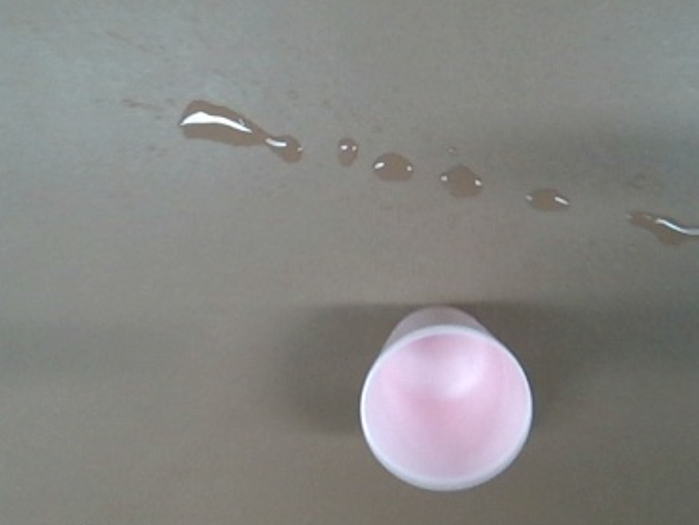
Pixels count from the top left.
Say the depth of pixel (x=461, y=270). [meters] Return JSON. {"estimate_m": 0.400}
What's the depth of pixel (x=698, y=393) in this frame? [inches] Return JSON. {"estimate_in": 16.0}
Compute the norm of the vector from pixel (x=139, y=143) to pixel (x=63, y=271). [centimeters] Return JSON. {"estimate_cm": 8.5}
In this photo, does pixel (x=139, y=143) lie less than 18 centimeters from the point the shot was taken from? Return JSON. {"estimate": false}
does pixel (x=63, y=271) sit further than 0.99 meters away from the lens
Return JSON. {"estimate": false}
